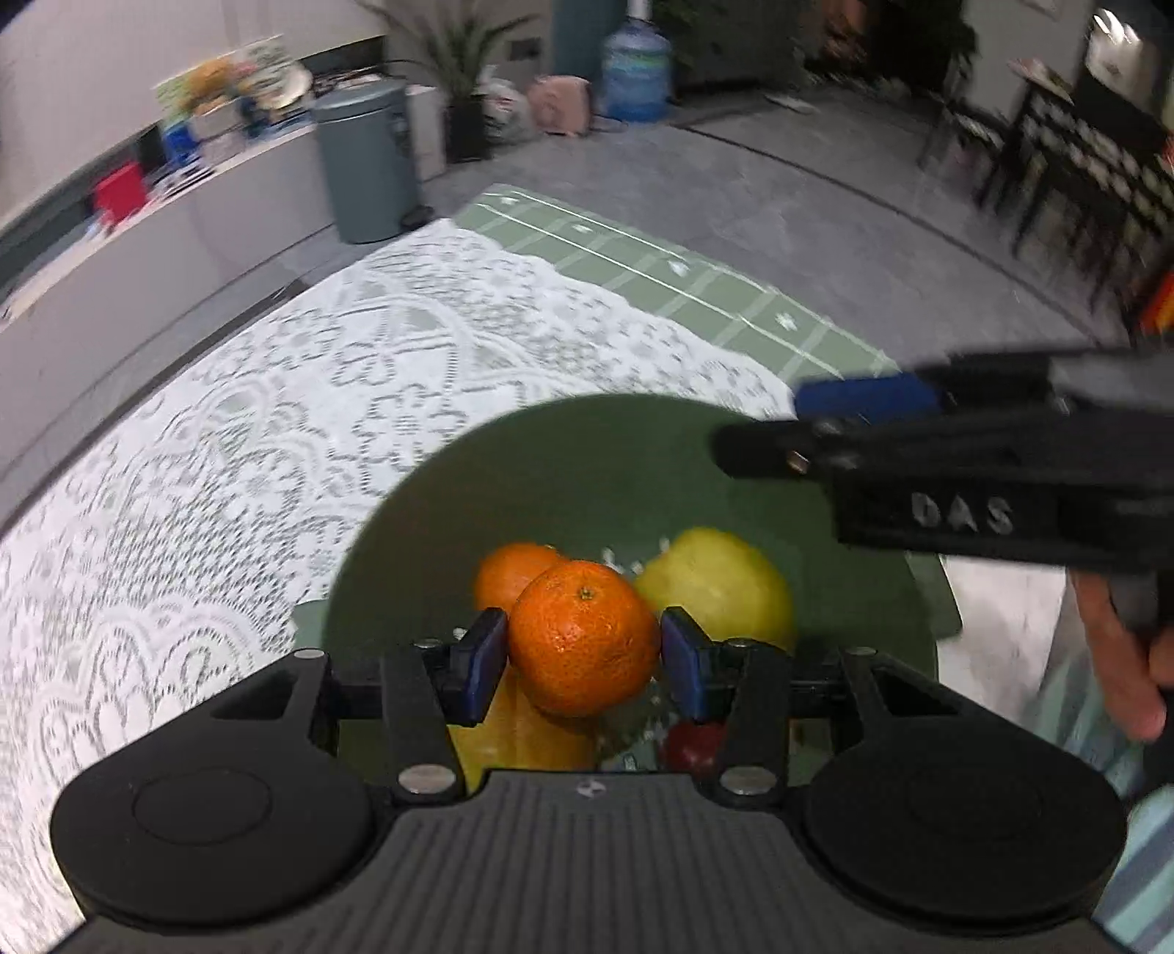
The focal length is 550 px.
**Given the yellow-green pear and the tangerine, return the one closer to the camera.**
Closer: the tangerine

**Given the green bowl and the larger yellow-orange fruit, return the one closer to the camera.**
Closer: the larger yellow-orange fruit

